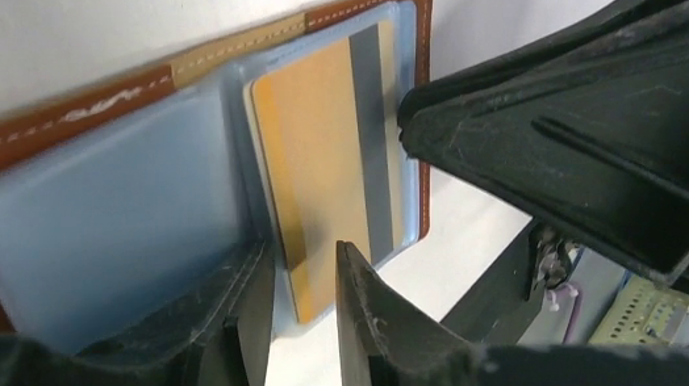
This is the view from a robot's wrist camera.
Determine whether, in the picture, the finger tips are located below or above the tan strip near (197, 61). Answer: Below.
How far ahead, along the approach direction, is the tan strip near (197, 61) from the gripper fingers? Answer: Around 0.6 inches.
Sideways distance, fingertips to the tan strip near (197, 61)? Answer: Left by 0.9 inches.
